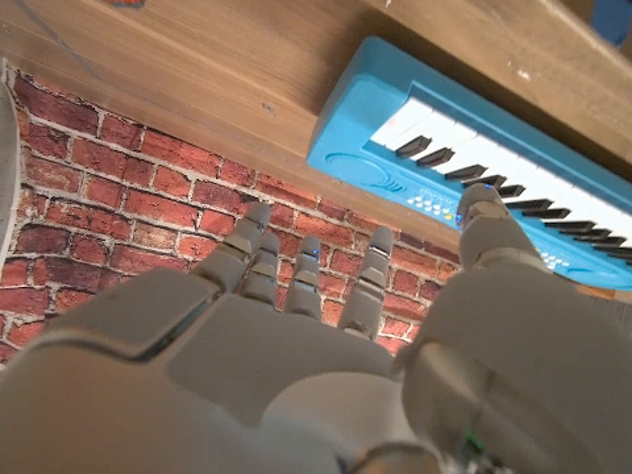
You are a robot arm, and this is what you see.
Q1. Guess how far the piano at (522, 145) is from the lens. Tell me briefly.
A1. Somewhere near 6.9 inches.

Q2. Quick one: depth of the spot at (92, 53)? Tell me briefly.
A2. Depth: 15.0 inches.

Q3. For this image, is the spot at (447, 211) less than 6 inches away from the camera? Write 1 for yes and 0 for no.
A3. 0

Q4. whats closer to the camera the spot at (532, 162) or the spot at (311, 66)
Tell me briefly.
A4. The closer one is the spot at (532, 162).

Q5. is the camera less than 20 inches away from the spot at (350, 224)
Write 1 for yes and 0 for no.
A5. 0

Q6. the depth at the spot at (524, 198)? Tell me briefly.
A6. I'd estimate 9.0 inches.

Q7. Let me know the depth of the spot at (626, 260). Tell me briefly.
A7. 11.6 inches.

